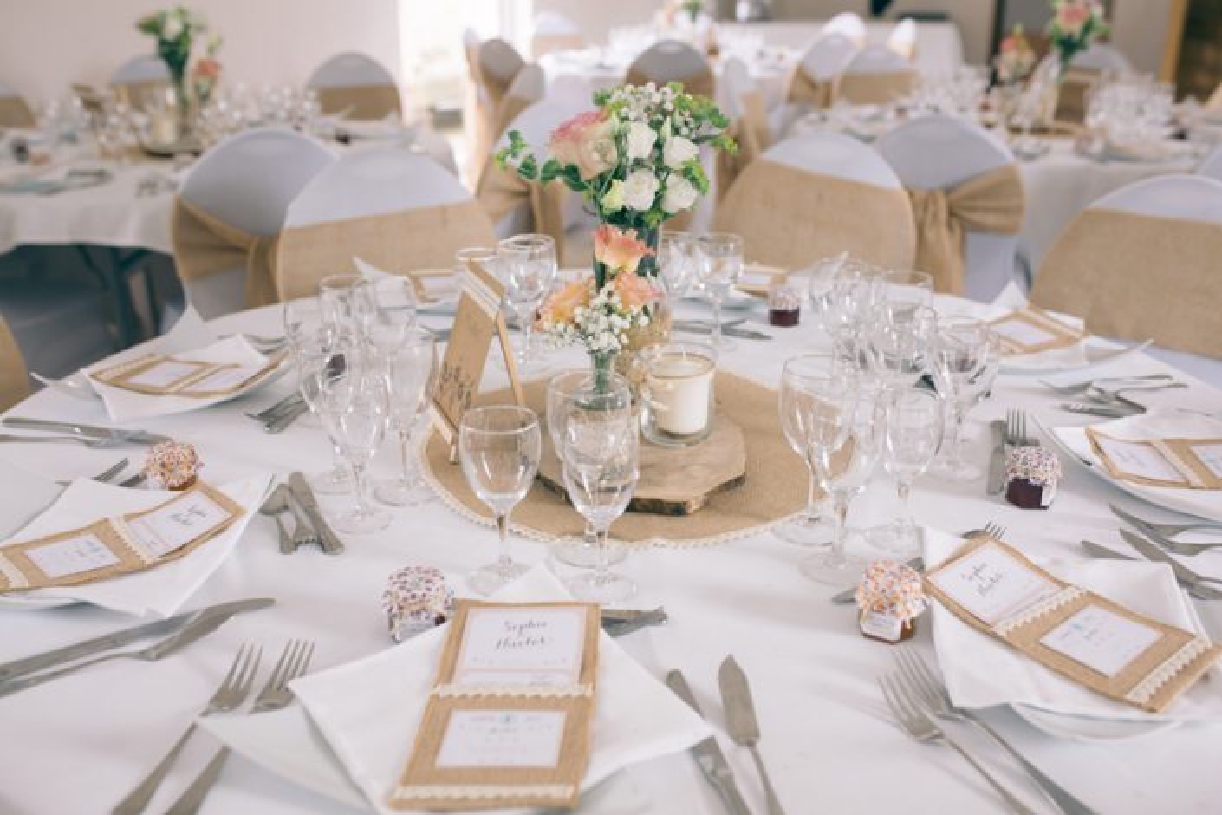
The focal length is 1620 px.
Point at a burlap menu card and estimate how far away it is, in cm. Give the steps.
Location: (507, 710)
Endpoints: (449, 808), (569, 604)
Span in the image = √((569 − 449)² + (808 − 604)²) = 237 px
Physical span ≈ 20.0 cm
Distance from the camera = focal length × physical span / span in the image = 1620 × 20.0 / 237 = 136.7 cm
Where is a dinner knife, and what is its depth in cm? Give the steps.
Location: (314, 514)
Endpoints: (292, 474), (337, 554)
Span in the image = √((337 − 292)² + (554 − 474)²) = 92 px
Physical span ≈ 9.6 cm
Distance from the camera = focal length × physical span / span in the image = 1620 × 9.6 / 92 = 169.0 cm
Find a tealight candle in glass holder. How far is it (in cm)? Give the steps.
Location: (676, 392)
Endpoints: (673, 446), (680, 344)
Span in the image = √((680 − 673)² + (446 − 344)²) = 102 px
Physical span ≈ 11.4 cm
Distance from the camera = focal length × physical span / span in the image = 1620 × 11.4 / 102 = 181.1 cm
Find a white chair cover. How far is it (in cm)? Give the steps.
Location: (247, 200)
Endpoints: (195, 307), (281, 130)
Span in the image = √((281 − 195)² + (307 − 130)²) = 197 px
Physical span ≈ 36.4 cm
Distance from the camera = focal length × physical span / span in the image = 1620 × 36.4 / 197 = 299.3 cm
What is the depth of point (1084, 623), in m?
1.481
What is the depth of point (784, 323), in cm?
224.5
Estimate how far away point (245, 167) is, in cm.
296.4
